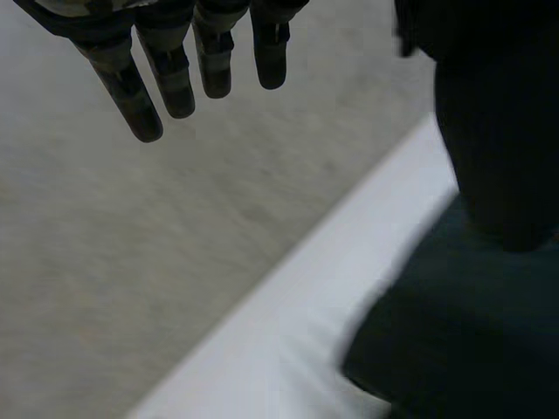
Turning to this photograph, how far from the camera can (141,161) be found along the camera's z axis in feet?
1.910

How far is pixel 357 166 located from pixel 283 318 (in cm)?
35.9

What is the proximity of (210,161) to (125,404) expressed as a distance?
433 millimetres

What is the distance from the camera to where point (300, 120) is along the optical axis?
0.674m

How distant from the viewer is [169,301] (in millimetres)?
589

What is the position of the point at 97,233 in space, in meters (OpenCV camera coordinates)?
(-0.299, 0.035, 0.557)

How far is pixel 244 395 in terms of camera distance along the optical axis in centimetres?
41.2

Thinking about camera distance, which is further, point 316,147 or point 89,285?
point 316,147

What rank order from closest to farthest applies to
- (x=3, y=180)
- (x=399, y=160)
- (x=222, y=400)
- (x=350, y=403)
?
(x=350, y=403), (x=222, y=400), (x=3, y=180), (x=399, y=160)

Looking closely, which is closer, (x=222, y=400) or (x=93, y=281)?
(x=222, y=400)

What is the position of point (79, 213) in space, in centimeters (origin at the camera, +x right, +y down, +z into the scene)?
(-32.4, 0.2, 55.0)

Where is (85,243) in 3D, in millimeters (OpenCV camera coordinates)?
(-316, 50, 552)

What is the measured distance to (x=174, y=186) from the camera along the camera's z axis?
1.959 ft

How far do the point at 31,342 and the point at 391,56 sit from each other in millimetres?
860

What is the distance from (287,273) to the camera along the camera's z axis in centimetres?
65.2

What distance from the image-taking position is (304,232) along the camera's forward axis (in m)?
0.670

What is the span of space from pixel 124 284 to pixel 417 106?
699mm

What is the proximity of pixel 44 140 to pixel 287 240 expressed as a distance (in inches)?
17.34

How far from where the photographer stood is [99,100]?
1.854ft

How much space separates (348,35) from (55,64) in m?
0.547

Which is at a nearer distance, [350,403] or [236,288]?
[350,403]

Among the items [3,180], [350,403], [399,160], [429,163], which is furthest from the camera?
[399,160]

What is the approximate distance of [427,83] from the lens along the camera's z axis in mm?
775
